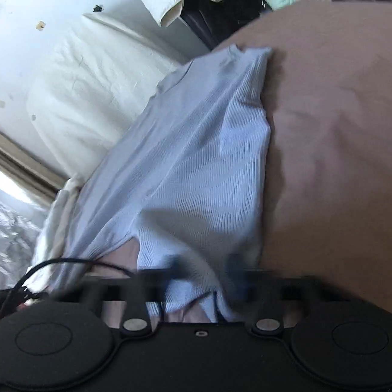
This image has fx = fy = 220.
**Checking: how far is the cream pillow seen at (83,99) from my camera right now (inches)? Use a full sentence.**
The range from the camera to the cream pillow seen at (83,99) is 34.1 in.

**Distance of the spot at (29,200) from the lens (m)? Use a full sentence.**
Along the camera's viewing axis, the spot at (29,200) is 1.261 m out.

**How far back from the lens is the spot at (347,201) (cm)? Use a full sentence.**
The distance between the lens and the spot at (347,201) is 11.0 cm.

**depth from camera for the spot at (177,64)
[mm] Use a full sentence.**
In camera coordinates, the spot at (177,64) has a depth of 832 mm.

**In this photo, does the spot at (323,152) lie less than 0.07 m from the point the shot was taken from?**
No

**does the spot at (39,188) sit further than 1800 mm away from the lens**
No

